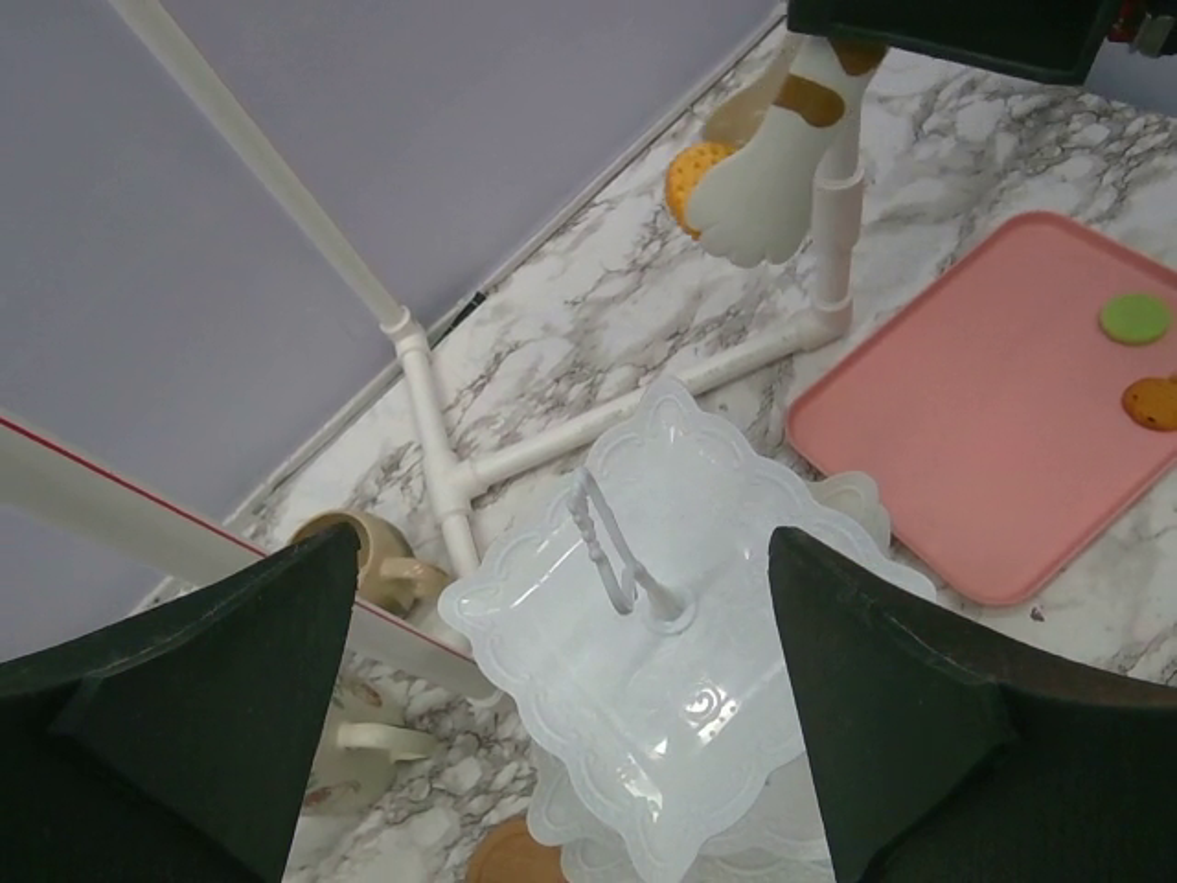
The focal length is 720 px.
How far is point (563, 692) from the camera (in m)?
0.29
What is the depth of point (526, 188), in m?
0.75
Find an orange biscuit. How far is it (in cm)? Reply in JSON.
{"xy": [1150, 400], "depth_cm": 51.6}
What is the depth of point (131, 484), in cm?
23.6
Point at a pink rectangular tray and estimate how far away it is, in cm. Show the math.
Pixel: (979, 409)
Edges: (923, 292), (1123, 511)
Span in the image = √((1123 - 923)² + (511 - 292)²) = 297 px
True span ≈ 22.8 cm
Depth = focal length × true span / span in the image = 720 × 22.8 / 297 = 55.3 cm
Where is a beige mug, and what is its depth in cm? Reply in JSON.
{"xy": [398, 580], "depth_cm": 55.1}
